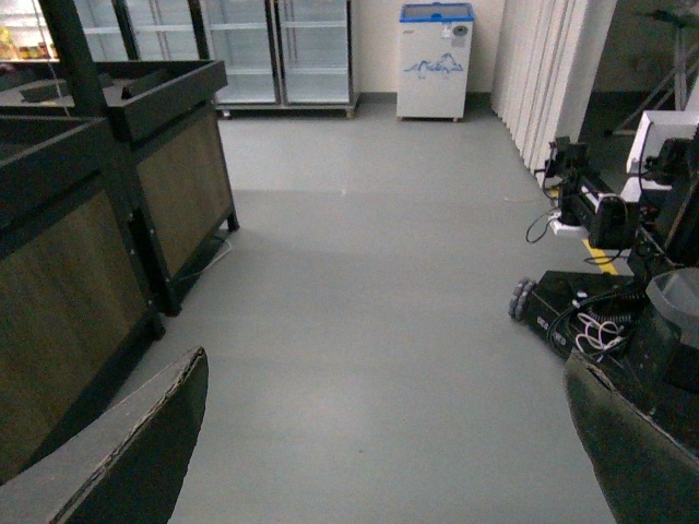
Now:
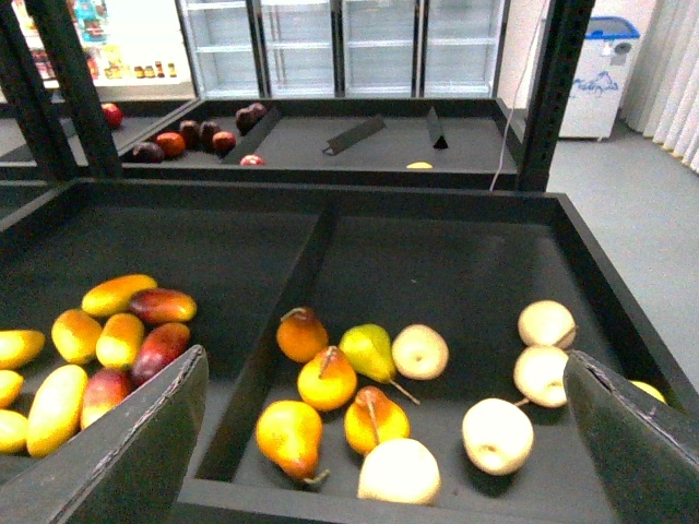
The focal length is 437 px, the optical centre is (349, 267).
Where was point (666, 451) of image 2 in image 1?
on the gripper
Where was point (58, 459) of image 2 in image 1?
on the gripper
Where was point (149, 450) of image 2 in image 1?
on the gripper
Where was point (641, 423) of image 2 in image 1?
on the gripper
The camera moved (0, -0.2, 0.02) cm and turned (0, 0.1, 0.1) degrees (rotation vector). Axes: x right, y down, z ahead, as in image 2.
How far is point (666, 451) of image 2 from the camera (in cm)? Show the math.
In image 1: it moves with the camera, so can't triangulate
Estimated depth ≈ 7.2 cm
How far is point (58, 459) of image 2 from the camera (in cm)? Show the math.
In image 1: it moves with the camera, so can't triangulate
Estimated depth ≈ 6.6 cm
